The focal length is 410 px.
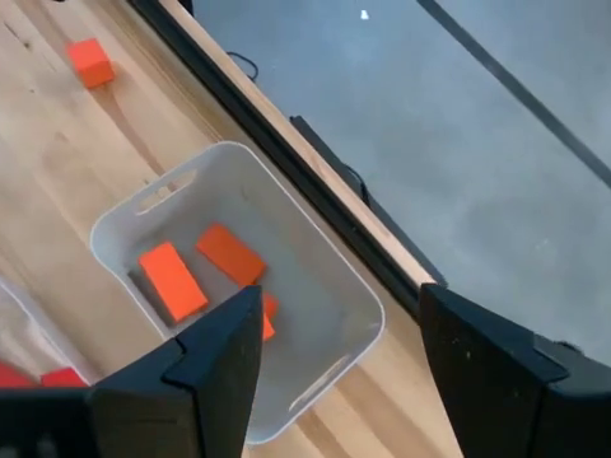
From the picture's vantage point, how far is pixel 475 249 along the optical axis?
139.8 cm

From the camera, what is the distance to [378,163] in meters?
1.45

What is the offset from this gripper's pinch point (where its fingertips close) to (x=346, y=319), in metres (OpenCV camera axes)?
(0.026, 0.062, 0.257)

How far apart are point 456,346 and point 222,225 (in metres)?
0.32

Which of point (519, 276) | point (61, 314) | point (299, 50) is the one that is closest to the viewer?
point (61, 314)

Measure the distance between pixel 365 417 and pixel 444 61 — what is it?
1627mm

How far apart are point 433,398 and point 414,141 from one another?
126.1 cm

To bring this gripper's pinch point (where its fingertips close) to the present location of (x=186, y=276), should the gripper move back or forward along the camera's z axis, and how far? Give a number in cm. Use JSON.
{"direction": "forward", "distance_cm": 23.0}

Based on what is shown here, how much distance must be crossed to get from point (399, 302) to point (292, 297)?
0.337ft

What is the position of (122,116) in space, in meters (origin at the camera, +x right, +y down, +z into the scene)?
(-0.181, -0.112, 0.409)

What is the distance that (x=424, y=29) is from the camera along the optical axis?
1.69 m

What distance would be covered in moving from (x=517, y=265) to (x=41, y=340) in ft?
4.68

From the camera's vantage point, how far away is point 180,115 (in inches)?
16.51

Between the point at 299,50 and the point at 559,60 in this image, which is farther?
the point at 559,60

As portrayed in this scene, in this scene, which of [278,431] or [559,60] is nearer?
[278,431]

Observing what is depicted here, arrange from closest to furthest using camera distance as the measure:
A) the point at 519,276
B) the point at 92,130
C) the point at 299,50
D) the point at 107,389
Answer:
the point at 107,389, the point at 92,130, the point at 519,276, the point at 299,50

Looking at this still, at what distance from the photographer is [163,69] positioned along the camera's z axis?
0.43 meters

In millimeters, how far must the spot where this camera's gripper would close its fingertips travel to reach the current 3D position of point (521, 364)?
51

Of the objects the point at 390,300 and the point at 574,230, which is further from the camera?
the point at 574,230

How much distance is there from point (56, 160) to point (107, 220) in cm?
13.2

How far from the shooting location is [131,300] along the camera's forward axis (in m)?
0.35

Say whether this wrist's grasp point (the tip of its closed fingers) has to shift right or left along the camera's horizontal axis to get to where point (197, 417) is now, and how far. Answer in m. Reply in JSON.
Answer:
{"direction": "left", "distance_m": 0.027}

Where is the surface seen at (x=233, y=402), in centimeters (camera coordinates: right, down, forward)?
(-1.4, 3.3, 7.8)

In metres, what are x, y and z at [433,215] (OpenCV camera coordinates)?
(0.441, -0.046, 1.415)

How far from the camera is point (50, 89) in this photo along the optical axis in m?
0.40

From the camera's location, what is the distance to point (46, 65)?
0.41 m

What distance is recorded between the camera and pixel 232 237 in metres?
0.37
